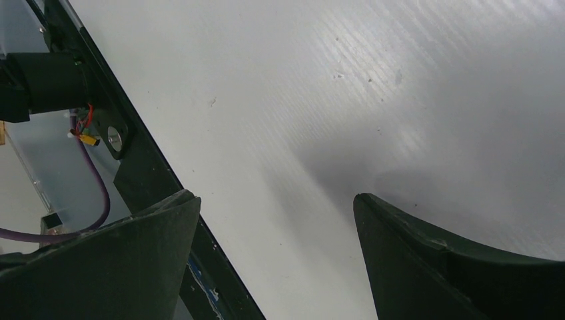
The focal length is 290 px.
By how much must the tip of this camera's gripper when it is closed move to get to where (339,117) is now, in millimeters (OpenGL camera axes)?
(36, 42, -15)

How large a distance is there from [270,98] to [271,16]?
1.93 inches

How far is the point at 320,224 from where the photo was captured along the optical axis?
19.5 cm

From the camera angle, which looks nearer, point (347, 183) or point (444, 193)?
point (444, 193)

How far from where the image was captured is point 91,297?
0.216ft

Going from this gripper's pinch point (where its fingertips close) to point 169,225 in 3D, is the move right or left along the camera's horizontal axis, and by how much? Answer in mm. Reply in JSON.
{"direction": "left", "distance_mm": 40}

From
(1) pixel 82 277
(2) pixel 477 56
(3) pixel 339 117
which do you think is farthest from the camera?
(3) pixel 339 117

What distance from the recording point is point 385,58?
0.140 m

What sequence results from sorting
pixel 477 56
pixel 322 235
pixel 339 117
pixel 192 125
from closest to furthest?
1. pixel 477 56
2. pixel 339 117
3. pixel 322 235
4. pixel 192 125

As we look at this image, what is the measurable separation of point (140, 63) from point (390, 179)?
0.814 ft

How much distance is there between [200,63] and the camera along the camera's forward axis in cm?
22.1

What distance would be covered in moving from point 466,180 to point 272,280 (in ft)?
0.567

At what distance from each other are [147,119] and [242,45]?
15.4cm

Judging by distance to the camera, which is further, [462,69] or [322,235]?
[322,235]

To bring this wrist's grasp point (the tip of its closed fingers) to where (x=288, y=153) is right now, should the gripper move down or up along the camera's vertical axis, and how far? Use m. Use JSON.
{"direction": "up", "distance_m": 0.022}

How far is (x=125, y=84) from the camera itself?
300 millimetres

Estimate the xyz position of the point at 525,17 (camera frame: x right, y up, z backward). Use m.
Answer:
(0.092, 0.053, -0.106)

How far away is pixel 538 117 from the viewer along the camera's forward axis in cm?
11.2

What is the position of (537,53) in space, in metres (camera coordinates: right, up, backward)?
(0.097, 0.040, -0.107)

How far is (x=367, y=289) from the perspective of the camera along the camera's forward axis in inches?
7.34

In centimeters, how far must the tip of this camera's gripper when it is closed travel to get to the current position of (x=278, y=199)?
6.4

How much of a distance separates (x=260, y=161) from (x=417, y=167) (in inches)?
4.24

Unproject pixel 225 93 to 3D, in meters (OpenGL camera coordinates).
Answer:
(-0.041, 0.049, -0.214)

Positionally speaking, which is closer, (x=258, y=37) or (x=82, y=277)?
(x=82, y=277)

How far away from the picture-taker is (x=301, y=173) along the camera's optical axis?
0.192 metres

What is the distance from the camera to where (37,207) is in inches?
28.14

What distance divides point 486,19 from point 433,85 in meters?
0.030
